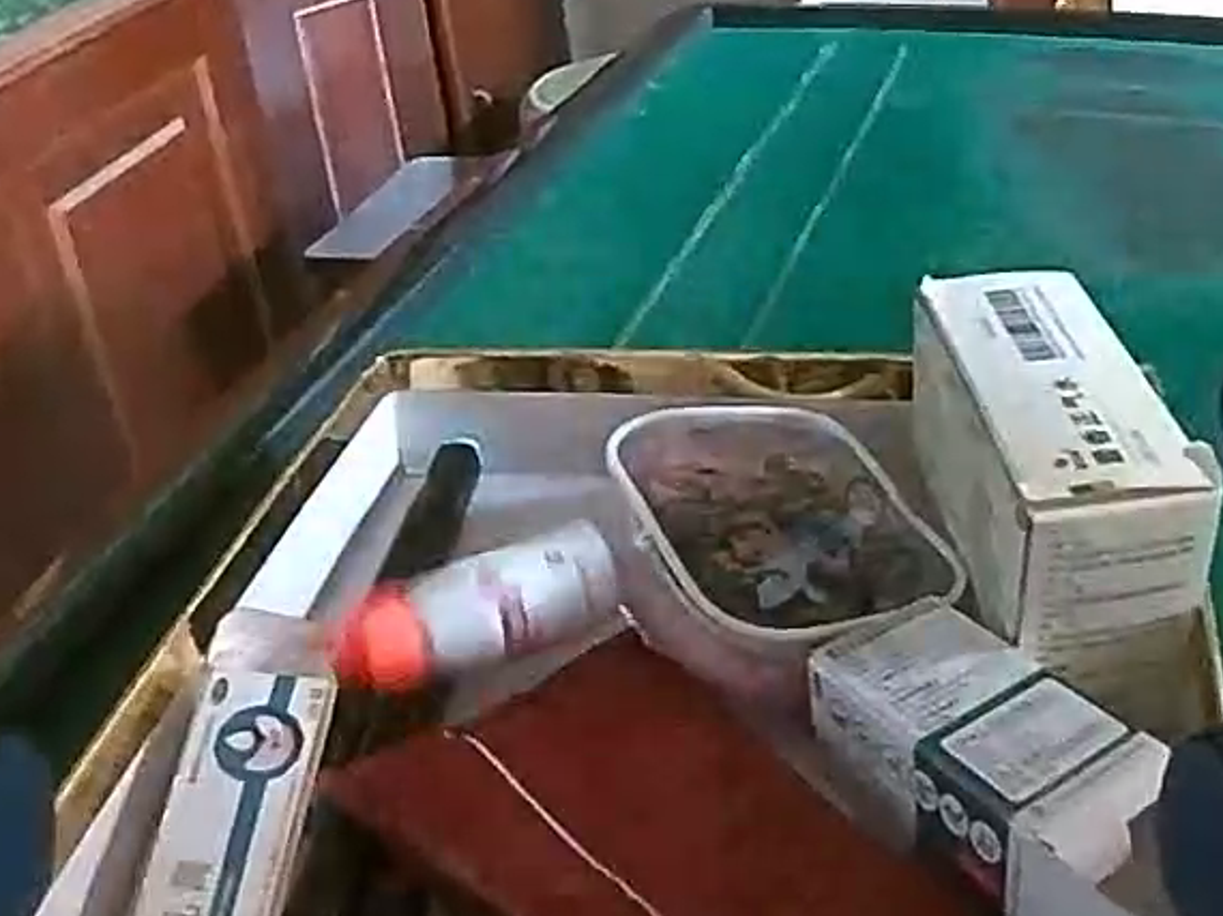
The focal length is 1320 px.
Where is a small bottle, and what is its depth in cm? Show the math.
Position in the image: (537, 593)
Endpoints: (334, 657), (616, 567)
Apparent size = √((616 − 334)² + (657 − 567)²) = 296 px
True size ≈ 7.2 cm
Depth = focal length × true size ÷ apparent size = 1320 × 7.2 ÷ 296 = 32.1 cm
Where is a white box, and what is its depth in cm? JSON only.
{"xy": [1073, 496], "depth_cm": 24.5}
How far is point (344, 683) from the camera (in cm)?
29.5
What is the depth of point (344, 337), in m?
0.484
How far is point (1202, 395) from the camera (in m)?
0.397
